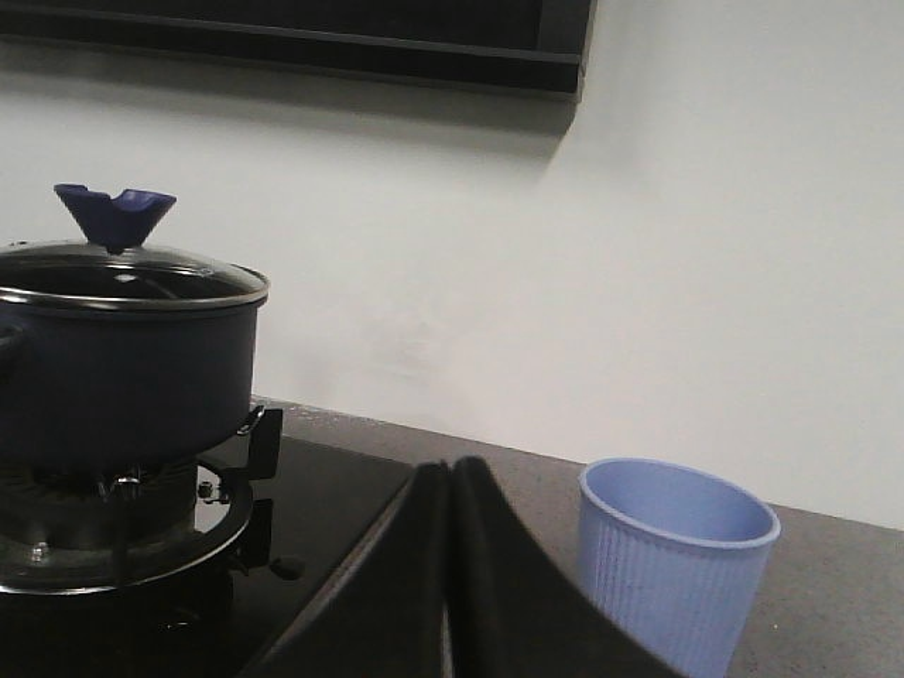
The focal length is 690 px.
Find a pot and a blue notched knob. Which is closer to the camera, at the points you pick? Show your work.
Pot: at (127, 338), depth ≈ 33.0 cm
Blue notched knob: at (117, 225), depth ≈ 38.4 cm
Comparison: 33.0 < 38.4
Answer: pot
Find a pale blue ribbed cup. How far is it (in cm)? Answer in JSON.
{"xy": [675, 543], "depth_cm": 26.1}
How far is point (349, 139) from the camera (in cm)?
62.9
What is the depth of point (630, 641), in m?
0.062
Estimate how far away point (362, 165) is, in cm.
63.0
